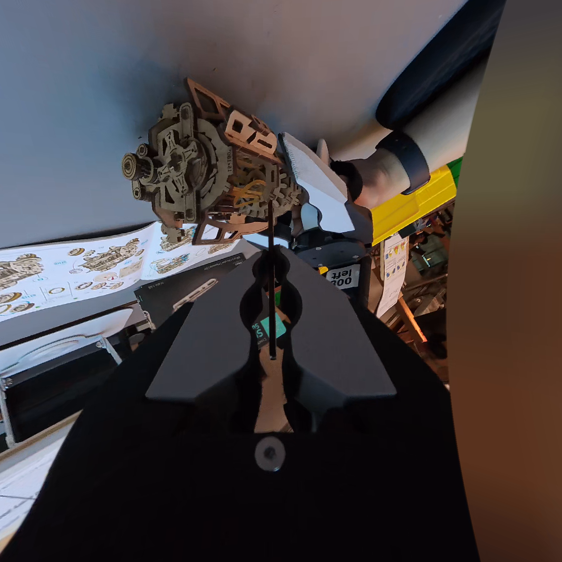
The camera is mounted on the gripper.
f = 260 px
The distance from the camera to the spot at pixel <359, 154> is 35.6 centimetres.
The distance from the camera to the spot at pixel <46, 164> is 13.6 centimetres.
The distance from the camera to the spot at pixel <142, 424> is 5.9 centimetres.
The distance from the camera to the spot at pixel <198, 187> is 12.2 centimetres.
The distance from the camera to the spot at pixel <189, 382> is 6.8 centimetres.
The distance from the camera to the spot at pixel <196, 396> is 6.4 centimetres.
